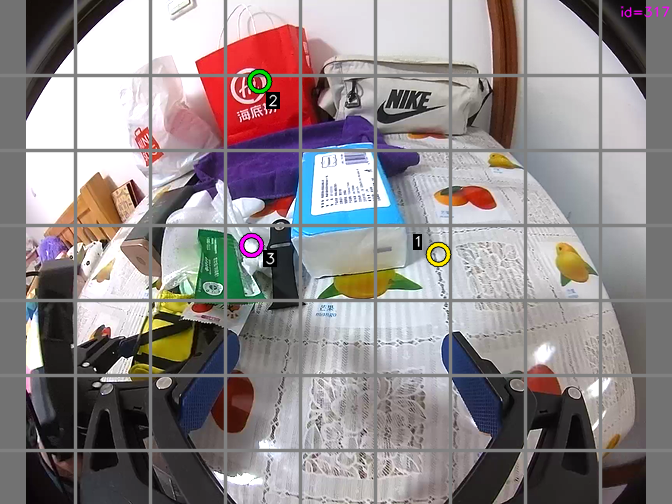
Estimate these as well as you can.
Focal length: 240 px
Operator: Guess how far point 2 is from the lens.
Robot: Approximately 367 mm
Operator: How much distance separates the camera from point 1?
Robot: Approximately 215 mm
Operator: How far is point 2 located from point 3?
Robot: Approximately 403 mm
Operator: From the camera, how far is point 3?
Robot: Approximately 206 mm
